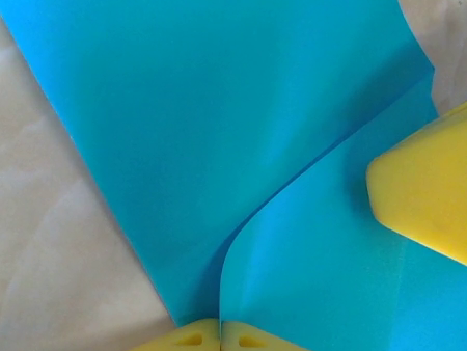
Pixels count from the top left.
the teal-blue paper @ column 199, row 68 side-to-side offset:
0.5 cm left
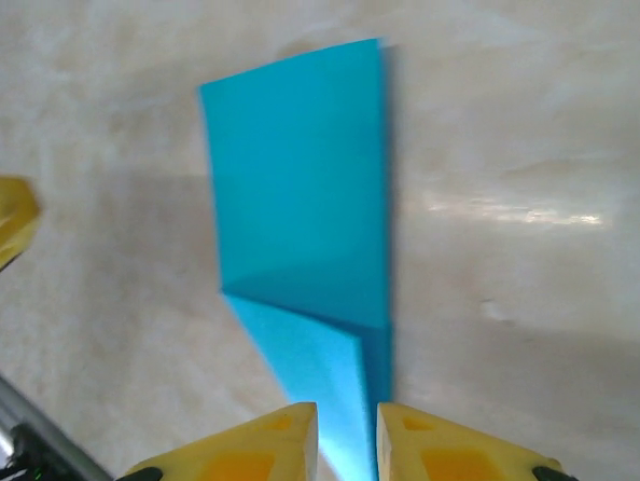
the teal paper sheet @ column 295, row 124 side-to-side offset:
2.1 cm left
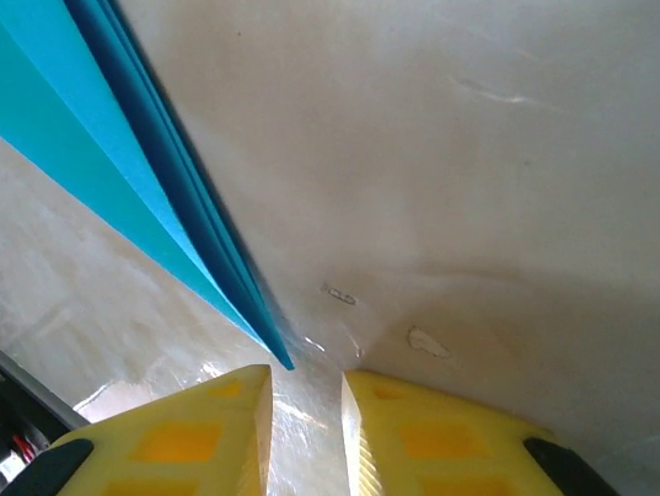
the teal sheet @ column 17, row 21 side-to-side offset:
6.6 cm left
